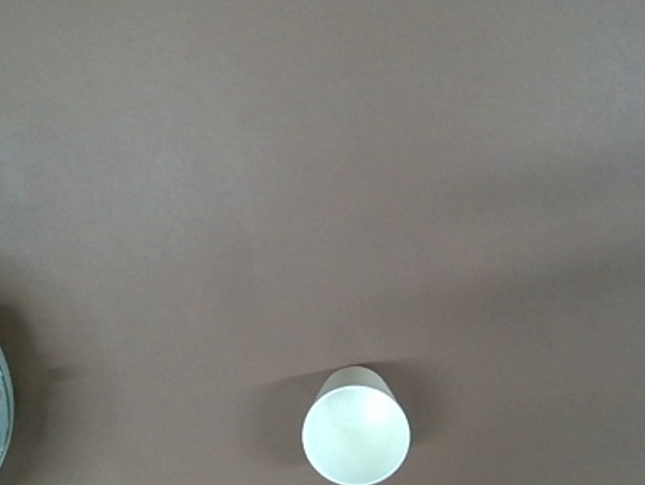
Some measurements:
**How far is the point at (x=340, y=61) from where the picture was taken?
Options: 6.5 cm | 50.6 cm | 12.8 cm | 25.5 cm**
50.6 cm

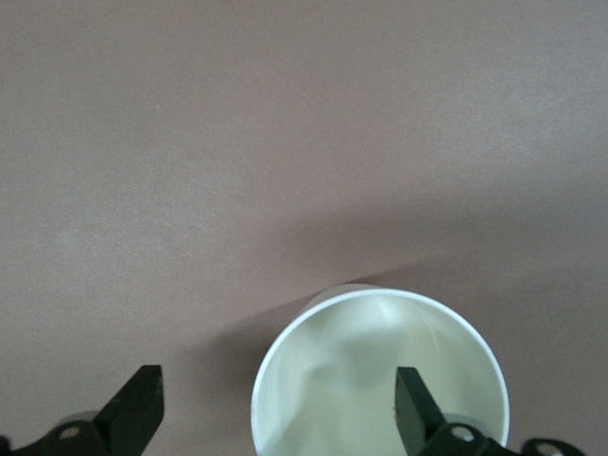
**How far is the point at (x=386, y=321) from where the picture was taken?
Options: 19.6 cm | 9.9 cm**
19.6 cm

